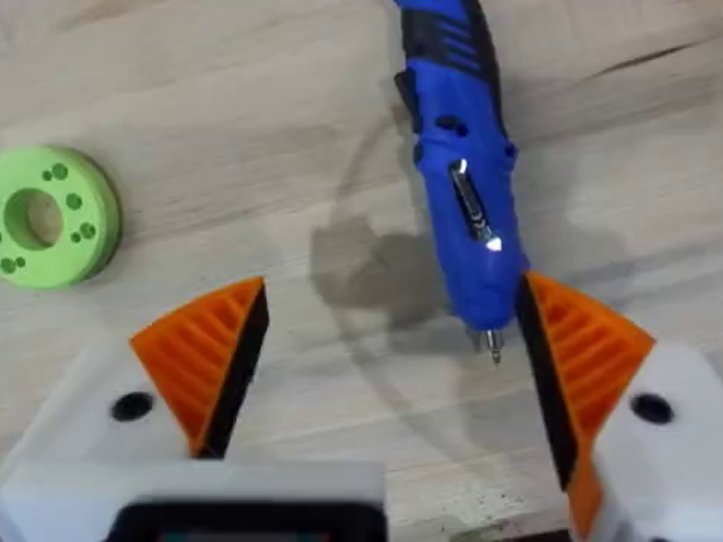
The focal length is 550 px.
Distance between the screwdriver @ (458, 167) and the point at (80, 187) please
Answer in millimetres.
~227 millimetres
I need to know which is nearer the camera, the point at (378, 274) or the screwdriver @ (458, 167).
the screwdriver @ (458, 167)
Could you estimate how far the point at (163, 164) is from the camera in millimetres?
~351 millimetres
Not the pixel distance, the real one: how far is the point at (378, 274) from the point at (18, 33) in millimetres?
~272 millimetres
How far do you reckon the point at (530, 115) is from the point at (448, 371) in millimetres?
~166 millimetres
